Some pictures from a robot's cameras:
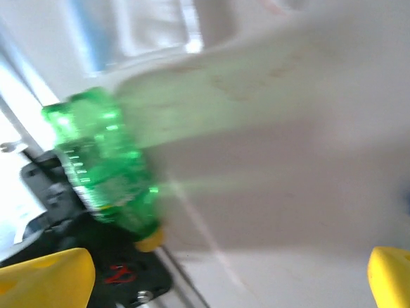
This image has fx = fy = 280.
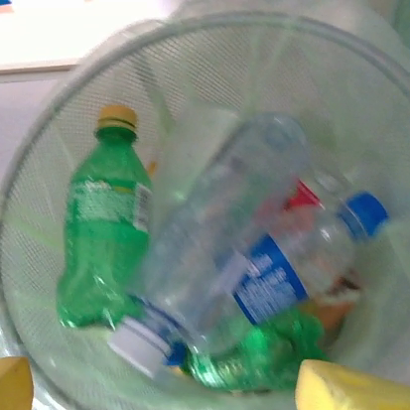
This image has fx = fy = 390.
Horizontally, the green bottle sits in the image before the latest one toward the left.
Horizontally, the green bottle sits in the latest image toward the left.
